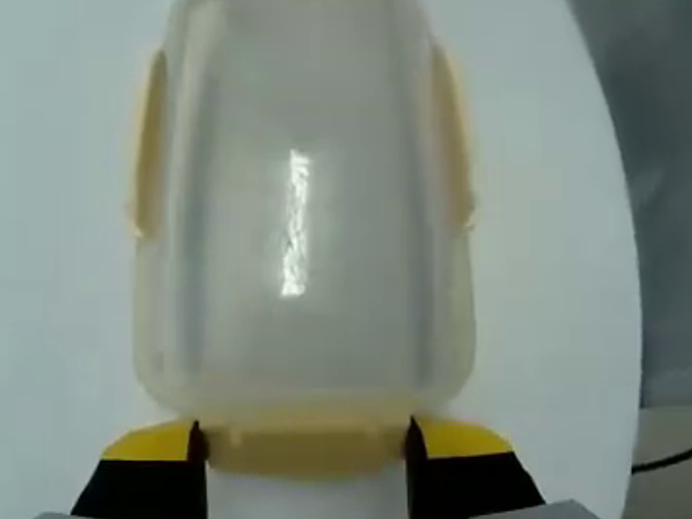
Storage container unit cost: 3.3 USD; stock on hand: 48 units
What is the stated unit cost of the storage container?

The stated unit cost is 3.3 USD.

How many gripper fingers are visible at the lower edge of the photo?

Two gripper fingers are visible.

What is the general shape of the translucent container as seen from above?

A rectangle with rounded corners.

What's the length of the vector from the container at (299, 205) to the surface at (207, 0), in meters? Reply in plain English.

Straight line: 0.125 metres.

Is the surface at (449, 51) nearer to the camera than the surface at (381, 262), or the other way round? Reply in plain English.

The nearer one is the surface at (381, 262).

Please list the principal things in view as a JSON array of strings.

["translucent container with yellowish clips", "white surface with a curved edge", "black and yellow gripper fingers", "black cable"]

I want to know how far the container at (299, 205) is from the camera. Report lengths in meters. Reply in plain English.

0.162 metres.

camera to the surface at (207, 0) distance pls
Report lengths in meters. Reply in plain English.

Estimated at 0.176 metres.

